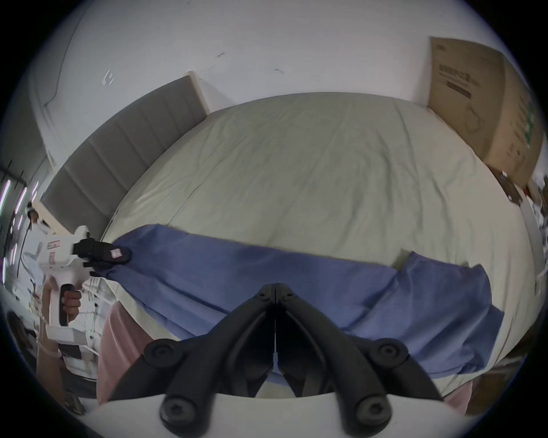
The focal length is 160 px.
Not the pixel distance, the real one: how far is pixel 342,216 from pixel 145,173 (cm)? It's about 82.2 centimeters.
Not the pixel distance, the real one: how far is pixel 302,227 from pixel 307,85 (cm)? It's about 94.4 centimeters.
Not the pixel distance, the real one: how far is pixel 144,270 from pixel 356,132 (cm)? It's about 60.7 centimeters.
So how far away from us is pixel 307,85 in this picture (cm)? It's roughly 72.2 centimeters from the lens.
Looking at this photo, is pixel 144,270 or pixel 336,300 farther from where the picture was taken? That's pixel 144,270.
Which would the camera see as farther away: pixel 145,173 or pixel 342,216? Pixel 145,173, I'd say.
